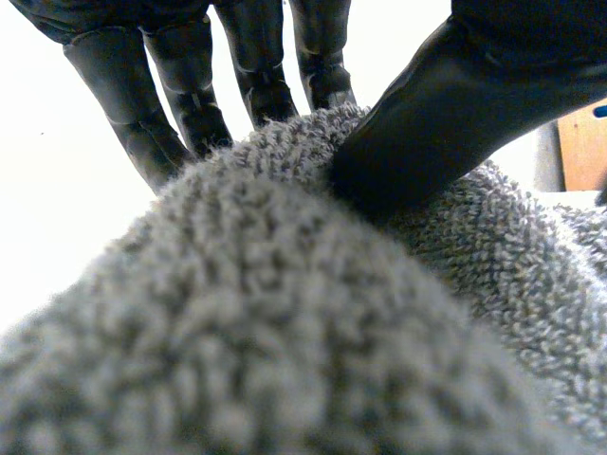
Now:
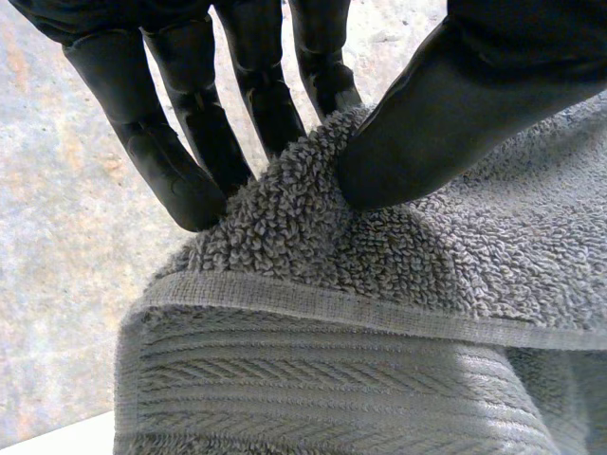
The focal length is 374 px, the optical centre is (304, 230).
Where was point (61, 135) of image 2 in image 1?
out of view
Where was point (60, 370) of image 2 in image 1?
out of view
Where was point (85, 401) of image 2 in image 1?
out of view
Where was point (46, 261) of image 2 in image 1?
out of view
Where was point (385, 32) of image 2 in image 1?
out of view
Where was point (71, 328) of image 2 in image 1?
out of view
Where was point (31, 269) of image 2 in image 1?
out of view
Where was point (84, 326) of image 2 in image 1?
out of view
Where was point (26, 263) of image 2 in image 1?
out of view
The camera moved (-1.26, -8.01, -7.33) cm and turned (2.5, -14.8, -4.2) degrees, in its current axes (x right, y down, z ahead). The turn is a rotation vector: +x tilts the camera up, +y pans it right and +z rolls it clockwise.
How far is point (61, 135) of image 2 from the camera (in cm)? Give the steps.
Match in image 1: out of view, so can't triangulate
Depth ≈ 60.2 cm
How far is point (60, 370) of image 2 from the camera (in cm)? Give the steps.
Match in image 1: out of view, so can't triangulate
Depth ≈ 60.6 cm
